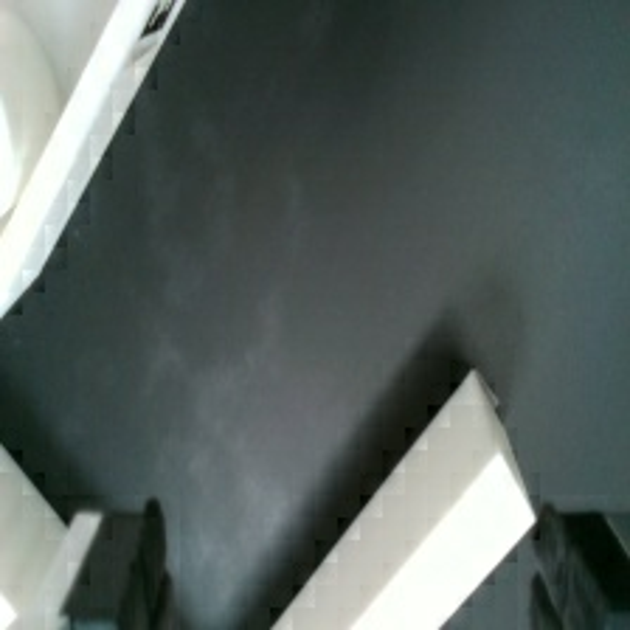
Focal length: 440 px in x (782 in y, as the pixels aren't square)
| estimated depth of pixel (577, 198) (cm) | 14.9 |
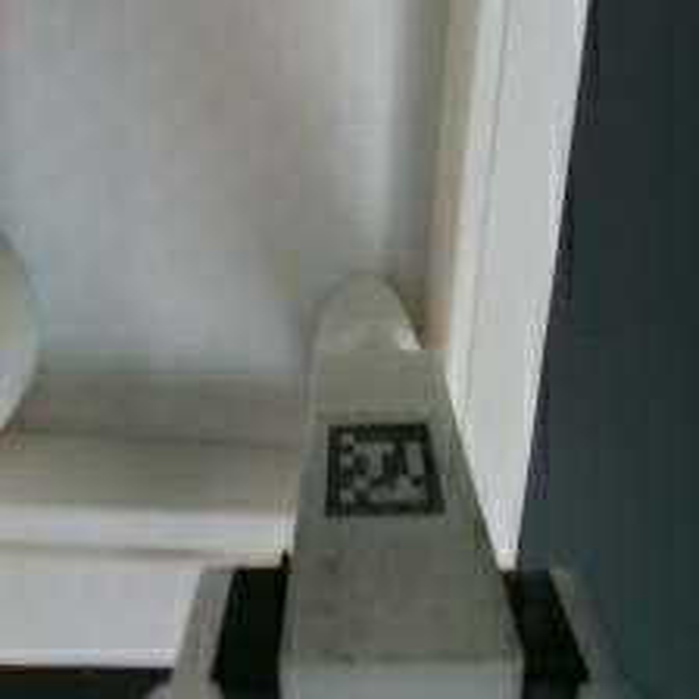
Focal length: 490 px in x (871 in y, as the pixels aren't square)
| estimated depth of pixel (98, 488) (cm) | 13.9 |
